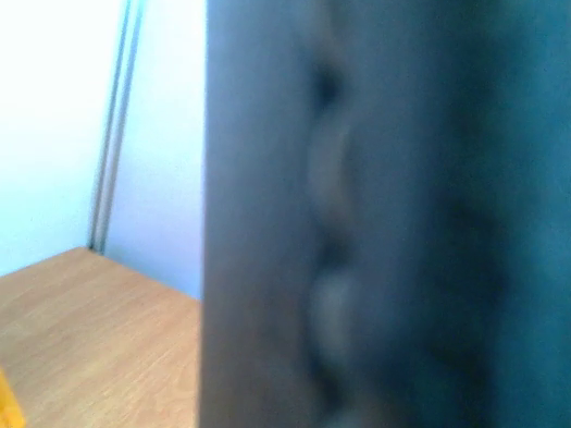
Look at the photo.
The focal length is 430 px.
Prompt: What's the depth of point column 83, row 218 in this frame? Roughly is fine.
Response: Close to 84 cm.

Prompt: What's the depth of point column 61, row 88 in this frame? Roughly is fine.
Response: Close to 68 cm.

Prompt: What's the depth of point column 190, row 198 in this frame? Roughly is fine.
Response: Close to 80 cm.

